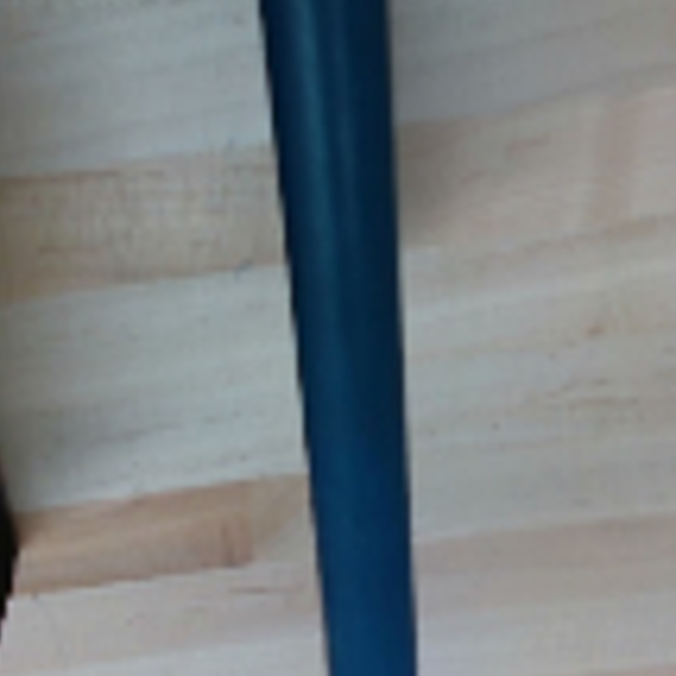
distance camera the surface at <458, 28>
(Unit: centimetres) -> 26.4 cm.
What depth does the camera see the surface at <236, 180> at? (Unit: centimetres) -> That's 26.5 cm.
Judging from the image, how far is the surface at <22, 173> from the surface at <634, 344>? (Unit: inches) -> roughly 9.3 in
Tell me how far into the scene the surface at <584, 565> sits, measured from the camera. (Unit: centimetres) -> About 36.4 cm from the camera.
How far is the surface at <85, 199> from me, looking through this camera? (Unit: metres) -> Roughly 0.262 m from the viewpoint.
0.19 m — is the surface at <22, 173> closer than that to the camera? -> nope
